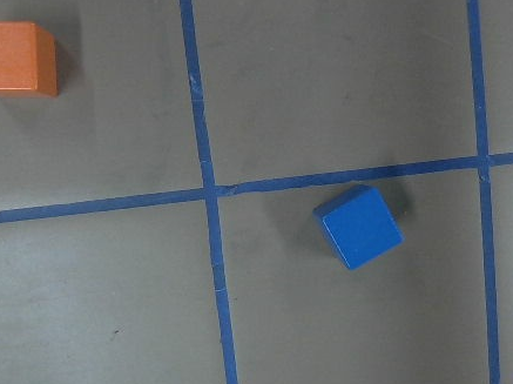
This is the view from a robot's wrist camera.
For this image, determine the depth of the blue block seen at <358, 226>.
42.1 cm
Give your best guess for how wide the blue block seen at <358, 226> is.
5.1 cm
